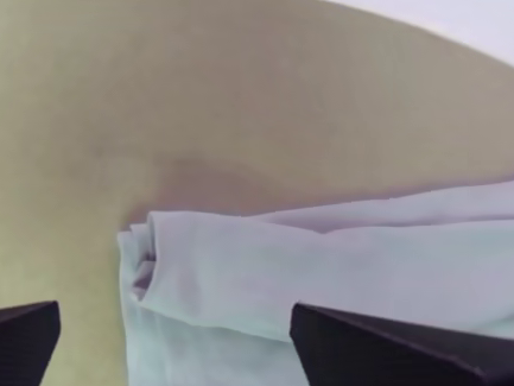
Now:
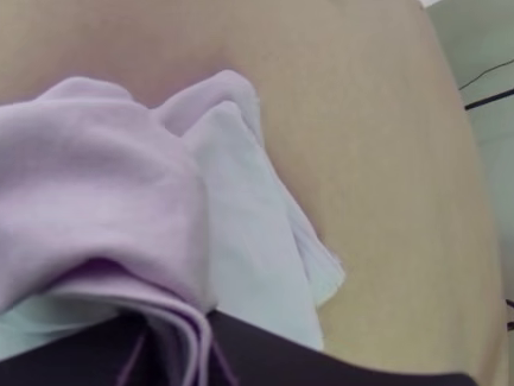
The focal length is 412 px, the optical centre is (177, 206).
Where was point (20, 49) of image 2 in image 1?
[438, 102]
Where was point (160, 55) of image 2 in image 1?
[491, 126]
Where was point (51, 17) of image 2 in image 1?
[445, 86]
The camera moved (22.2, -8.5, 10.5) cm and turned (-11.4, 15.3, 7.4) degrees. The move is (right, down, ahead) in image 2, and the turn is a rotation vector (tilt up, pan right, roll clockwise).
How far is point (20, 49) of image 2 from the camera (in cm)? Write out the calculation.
In image 1: (438, 102)
Lens distortion: too large to triangulate
Depth by eye: about 21.8 cm
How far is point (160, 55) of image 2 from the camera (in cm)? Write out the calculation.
In image 1: (491, 126)
Lens distortion: too large to triangulate
Depth by eye: about 26.5 cm
